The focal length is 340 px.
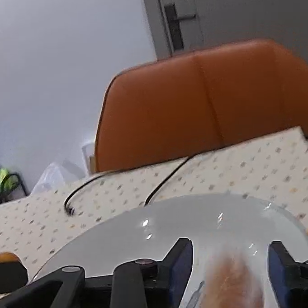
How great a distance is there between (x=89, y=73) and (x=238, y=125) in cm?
122.2

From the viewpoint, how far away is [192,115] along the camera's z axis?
0.632m

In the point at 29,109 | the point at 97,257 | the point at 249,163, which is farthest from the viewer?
the point at 29,109

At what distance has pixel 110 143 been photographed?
57.6cm

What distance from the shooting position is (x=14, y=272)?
6.76 inches

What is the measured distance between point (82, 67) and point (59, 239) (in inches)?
56.68

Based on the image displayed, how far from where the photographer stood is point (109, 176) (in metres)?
0.523

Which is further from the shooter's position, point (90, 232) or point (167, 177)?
point (167, 177)

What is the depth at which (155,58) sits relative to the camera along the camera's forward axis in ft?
5.291

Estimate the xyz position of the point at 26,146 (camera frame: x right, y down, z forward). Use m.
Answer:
(-0.744, -0.051, 1.867)

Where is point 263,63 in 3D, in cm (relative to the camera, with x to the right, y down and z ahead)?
(20.7, -17.9, 61.6)

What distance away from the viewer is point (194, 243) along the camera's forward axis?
26.6cm

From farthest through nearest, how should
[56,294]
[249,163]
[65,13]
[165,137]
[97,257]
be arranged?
1. [65,13]
2. [165,137]
3. [249,163]
4. [97,257]
5. [56,294]

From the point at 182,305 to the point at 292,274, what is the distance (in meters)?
0.143

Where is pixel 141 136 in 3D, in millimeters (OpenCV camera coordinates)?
(-23, -31, 594)

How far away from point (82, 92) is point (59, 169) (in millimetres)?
411

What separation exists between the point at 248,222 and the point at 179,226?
63 mm

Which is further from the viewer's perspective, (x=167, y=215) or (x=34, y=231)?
(x=34, y=231)

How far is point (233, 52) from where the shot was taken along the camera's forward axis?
0.642 meters

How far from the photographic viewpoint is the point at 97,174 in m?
0.547

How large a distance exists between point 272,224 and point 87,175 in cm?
166.5

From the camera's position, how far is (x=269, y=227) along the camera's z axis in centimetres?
22.5

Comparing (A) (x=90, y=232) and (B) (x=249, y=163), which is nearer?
(A) (x=90, y=232)
